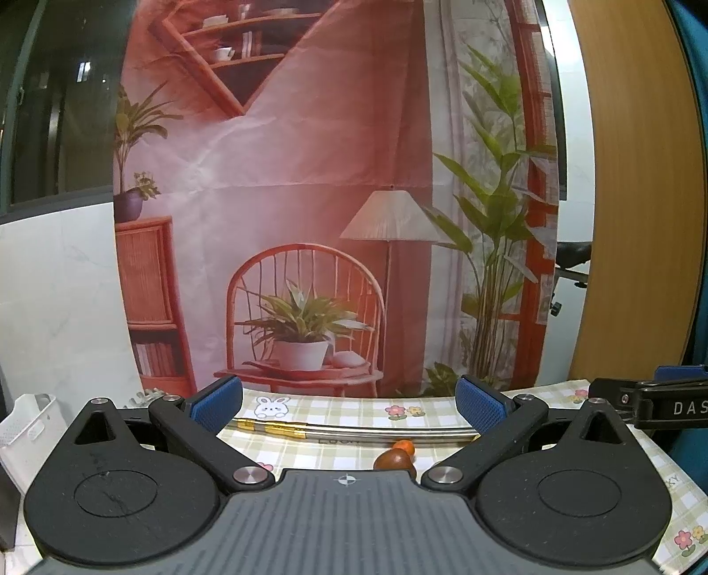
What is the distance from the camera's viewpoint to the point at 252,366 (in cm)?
87.2

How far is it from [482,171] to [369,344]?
54.1 centimetres

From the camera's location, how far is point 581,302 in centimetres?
108.8

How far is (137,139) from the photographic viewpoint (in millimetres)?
680

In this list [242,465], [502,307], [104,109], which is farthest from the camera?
[104,109]

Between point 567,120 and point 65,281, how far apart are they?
223.8 cm

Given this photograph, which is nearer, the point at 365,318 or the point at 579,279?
the point at 365,318

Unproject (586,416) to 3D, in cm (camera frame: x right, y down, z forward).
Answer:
(6.8, 3.3, 7.2)

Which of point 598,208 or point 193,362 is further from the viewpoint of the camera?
point 193,362

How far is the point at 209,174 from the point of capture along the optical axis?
2.383 ft

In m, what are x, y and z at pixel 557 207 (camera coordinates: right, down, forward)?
(0.592, -0.261, 0.775)

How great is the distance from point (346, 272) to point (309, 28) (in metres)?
0.653

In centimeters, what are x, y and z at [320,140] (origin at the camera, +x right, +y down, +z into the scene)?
(-6.6, -37.6, 72.0)

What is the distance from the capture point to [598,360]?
66.3 centimetres

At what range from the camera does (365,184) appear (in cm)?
75.1

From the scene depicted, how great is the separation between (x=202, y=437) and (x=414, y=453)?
0.510m

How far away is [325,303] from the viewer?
82.8 centimetres

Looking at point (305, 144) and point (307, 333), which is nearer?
point (305, 144)

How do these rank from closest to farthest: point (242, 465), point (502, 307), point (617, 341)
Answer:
1. point (242, 465)
2. point (617, 341)
3. point (502, 307)

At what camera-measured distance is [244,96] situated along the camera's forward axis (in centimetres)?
67.7

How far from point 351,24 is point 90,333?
55.28 inches

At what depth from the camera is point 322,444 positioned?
1.813 feet

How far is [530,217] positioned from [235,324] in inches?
33.03
